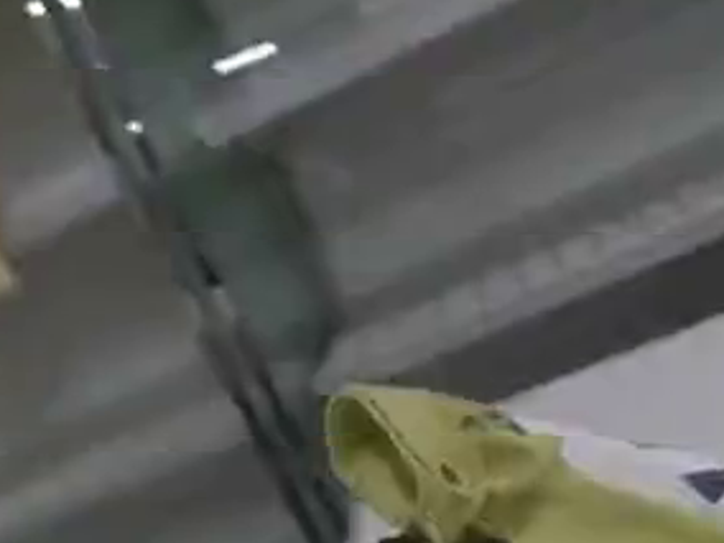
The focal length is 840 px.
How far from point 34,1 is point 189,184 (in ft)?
0.83

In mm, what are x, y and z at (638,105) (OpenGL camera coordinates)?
(439, 260, -1343)

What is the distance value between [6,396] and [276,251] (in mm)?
646

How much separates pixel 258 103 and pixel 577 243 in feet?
1.52

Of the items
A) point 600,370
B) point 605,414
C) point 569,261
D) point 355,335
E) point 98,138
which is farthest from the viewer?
point 355,335

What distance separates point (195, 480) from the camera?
1.55 meters

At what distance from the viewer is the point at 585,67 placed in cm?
133.9

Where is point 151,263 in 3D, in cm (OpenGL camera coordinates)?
(-35.9, 1.0, -146.2)

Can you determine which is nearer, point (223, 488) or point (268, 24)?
point (268, 24)

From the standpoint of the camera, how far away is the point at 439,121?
1376 millimetres

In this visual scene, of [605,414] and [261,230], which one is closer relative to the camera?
[605,414]

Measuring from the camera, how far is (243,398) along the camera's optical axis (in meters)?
1.02

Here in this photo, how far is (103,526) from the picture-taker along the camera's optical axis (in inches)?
62.43

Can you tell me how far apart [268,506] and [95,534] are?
34.3cm

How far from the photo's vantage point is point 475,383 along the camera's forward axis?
1426 mm

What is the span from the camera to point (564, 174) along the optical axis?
137.5 cm

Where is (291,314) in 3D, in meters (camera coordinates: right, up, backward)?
(-0.099, -0.064, -1.207)

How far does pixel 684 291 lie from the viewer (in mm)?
1364

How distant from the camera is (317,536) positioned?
1.05 m

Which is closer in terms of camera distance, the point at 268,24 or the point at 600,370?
the point at 600,370

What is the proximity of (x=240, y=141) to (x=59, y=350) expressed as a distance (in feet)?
1.75

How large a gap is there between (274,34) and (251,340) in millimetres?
608

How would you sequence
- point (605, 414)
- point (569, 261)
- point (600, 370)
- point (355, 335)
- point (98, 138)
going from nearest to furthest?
1. point (605, 414)
2. point (600, 370)
3. point (98, 138)
4. point (569, 261)
5. point (355, 335)
